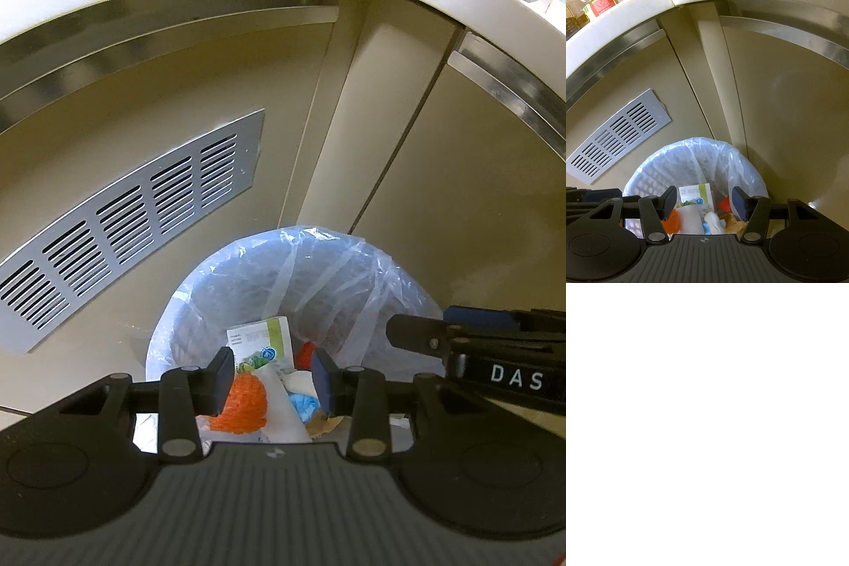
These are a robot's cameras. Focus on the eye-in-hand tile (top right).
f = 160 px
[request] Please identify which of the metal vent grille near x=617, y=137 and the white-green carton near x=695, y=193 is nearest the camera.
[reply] The metal vent grille
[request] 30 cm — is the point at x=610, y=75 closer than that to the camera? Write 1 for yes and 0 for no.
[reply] 1
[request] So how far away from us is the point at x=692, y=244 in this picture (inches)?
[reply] 2.0 in
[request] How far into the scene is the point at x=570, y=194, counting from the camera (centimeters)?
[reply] 13.4 cm
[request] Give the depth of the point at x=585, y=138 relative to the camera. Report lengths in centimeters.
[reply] 21.5 cm
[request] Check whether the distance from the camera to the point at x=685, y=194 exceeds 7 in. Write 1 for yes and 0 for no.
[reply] 1
